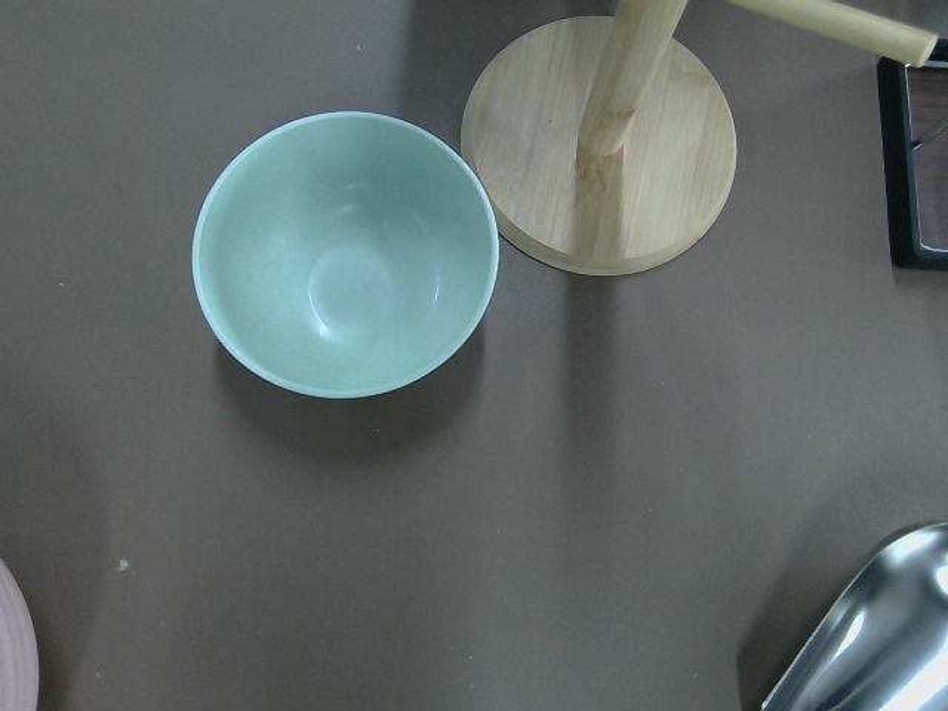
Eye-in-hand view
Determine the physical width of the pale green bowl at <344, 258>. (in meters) Somewhere near 0.133 meters.
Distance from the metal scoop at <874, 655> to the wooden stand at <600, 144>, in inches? Approximately 10.8 inches.
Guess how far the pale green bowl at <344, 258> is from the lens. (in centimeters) Maybe 35.3 centimeters.
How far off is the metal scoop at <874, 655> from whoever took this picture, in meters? The depth is 0.307 meters.
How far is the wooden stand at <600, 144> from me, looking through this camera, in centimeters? That's 35.7 centimeters.
